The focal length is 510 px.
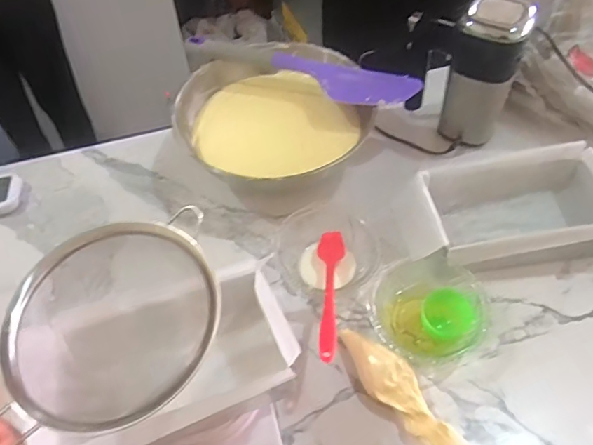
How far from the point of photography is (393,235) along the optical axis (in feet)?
1.888

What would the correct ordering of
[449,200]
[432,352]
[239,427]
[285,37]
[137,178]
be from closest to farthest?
1. [239,427]
2. [432,352]
3. [449,200]
4. [137,178]
5. [285,37]

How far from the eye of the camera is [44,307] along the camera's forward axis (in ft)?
1.878

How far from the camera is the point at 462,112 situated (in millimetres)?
694

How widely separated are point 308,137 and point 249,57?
0.140m

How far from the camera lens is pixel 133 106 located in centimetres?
173.7

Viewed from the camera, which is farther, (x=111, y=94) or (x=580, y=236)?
(x=111, y=94)

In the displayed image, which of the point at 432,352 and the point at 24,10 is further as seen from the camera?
the point at 24,10

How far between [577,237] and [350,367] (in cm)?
29.9

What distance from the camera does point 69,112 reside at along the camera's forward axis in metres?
1.600

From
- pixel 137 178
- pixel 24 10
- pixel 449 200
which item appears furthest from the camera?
pixel 24 10

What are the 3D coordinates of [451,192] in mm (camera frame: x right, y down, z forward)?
(189, -36, 620)

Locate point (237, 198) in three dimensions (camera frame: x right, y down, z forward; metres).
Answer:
(-0.080, -0.033, 0.688)

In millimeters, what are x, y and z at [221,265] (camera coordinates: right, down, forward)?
(-93, 54, 629)

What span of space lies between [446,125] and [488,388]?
1.210ft

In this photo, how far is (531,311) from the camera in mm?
560

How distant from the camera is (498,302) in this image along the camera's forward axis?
22.71 inches

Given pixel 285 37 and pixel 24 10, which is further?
pixel 285 37

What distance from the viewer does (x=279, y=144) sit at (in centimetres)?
68.8

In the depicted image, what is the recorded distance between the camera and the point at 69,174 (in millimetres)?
732

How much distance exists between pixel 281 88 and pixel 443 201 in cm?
28.6

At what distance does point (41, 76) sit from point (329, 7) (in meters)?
0.855

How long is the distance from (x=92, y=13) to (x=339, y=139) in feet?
3.966
